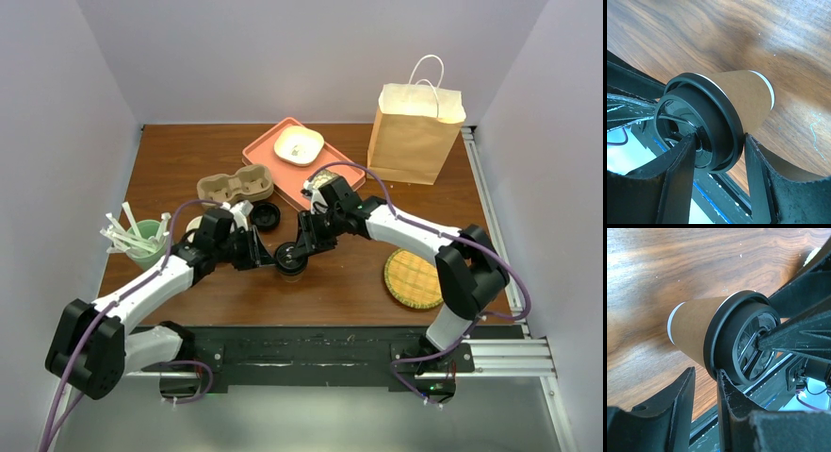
Which is the more faraway one, the surface at (714, 418) or the cup located at (698, 328)?
1) the cup located at (698, 328) 2) the surface at (714, 418)
2
Compare the surface at (789, 326) with the surface at (688, 344): which one is closer to the camera?
1) the surface at (789, 326) 2) the surface at (688, 344)
1
Now find how far the surface at (628, 282) is from the cup located at (698, 328).
1) 8.4 cm 2) 4.3 cm 3) 2.2 cm 4) 16.5 cm
1
What's the camera's distance to the surface at (628, 282)?
1) 17.1 cm 2) 3.7 cm 3) 8.0 cm
1
